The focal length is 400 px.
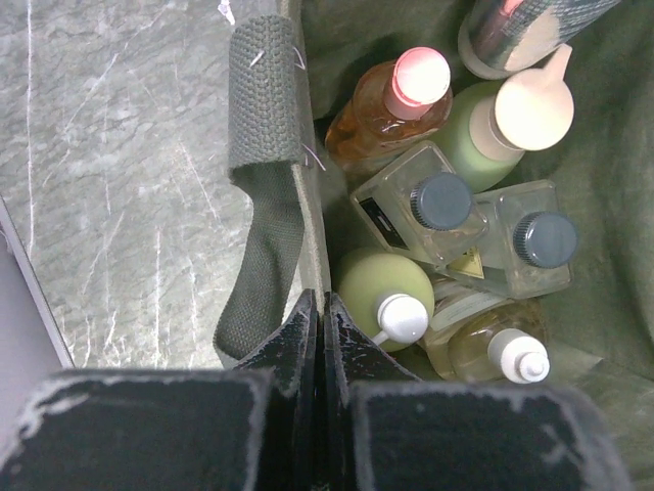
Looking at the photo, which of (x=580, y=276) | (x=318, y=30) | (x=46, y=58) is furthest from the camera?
(x=46, y=58)

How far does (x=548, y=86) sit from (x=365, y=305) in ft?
0.587

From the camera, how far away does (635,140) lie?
0.724 ft

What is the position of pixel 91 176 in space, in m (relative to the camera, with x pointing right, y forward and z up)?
(-0.236, 0.399, 0.072)

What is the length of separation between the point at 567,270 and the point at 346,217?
179mm

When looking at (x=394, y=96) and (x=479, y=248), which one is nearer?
(x=394, y=96)

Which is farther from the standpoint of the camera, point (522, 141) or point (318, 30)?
point (522, 141)

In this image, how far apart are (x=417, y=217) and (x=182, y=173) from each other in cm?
26.5

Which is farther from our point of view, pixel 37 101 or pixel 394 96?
pixel 37 101

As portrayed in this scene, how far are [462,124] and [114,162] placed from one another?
33.1 centimetres

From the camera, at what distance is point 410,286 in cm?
29.1

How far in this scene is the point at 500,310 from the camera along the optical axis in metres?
0.276

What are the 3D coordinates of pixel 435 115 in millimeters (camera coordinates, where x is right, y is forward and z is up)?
(65, 236, 79)

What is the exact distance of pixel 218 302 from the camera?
0.413 m

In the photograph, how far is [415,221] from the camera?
0.819 ft

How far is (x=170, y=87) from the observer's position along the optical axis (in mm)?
399

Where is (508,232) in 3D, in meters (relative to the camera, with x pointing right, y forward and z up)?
(0.118, 0.257, 0.010)

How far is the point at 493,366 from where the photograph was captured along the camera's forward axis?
0.851ft

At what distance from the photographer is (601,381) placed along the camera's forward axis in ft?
0.849

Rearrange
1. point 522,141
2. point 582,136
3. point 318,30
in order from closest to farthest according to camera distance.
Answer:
point 318,30, point 522,141, point 582,136

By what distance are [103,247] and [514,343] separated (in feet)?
1.251

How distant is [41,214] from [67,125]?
93mm

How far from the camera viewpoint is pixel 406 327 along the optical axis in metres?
0.250
